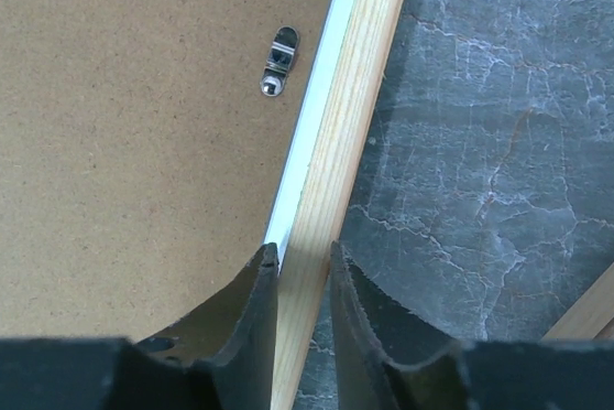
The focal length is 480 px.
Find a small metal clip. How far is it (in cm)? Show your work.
Pixel: (280, 62)
Opposite edges: (269, 95), (290, 27)
Span in the image = √((290 - 269)² + (95 - 27)²) = 71 px
Physical span ≈ 2.5 cm
Depth = focal length · physical span / span in the image = 480 · 2.5 / 71 = 16.9 cm
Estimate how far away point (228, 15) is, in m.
0.168
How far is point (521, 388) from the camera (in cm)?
3.2
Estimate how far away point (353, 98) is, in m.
0.139
